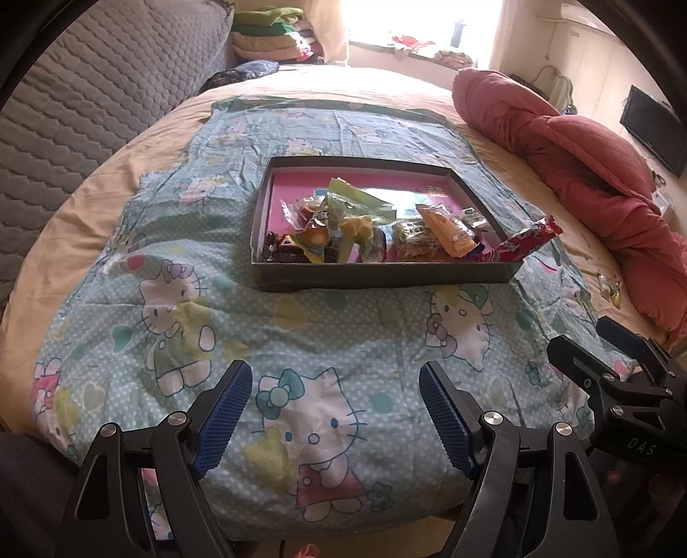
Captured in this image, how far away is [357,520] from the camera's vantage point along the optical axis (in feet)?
0.443

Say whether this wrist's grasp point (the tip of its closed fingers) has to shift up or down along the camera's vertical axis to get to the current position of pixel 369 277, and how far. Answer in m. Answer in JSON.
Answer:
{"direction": "up", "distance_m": 0.050}

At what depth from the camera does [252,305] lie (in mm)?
213

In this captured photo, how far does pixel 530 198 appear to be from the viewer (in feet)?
1.508

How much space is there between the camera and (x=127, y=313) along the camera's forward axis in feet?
0.641

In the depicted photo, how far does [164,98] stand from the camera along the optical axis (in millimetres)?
563

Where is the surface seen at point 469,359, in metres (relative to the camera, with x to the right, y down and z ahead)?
(0.119, 0.059, 0.213)

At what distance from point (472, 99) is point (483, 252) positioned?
717mm

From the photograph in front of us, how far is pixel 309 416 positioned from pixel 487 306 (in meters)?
0.215

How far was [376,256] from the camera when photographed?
248 millimetres

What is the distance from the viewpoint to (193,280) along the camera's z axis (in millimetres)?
209

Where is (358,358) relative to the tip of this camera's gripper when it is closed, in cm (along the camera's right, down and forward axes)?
(1.6, 1.6, 7.6)

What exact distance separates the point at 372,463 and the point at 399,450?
0.021m

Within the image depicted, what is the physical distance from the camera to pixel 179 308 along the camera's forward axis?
19.3cm

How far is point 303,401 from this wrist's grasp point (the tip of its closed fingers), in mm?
65

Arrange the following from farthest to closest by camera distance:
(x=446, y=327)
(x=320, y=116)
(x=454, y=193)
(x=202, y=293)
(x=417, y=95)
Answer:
(x=417, y=95) → (x=320, y=116) → (x=454, y=193) → (x=446, y=327) → (x=202, y=293)

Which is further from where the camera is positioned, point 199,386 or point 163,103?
point 163,103

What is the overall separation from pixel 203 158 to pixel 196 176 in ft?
0.244

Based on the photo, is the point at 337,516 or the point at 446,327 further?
the point at 446,327

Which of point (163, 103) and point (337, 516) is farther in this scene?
point (163, 103)

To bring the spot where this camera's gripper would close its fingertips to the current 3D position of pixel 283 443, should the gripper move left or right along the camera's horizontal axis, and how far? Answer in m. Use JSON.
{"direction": "left", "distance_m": 0.037}

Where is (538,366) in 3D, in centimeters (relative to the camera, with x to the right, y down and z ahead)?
(20.1, 7.3, 20.3)

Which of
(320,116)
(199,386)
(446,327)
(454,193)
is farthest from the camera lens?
(320,116)

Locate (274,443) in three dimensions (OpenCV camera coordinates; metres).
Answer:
(-0.043, 0.101, 0.155)

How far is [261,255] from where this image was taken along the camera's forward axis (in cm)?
24.1

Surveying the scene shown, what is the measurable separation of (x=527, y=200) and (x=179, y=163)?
27.88 inches

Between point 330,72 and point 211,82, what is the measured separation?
0.622 m
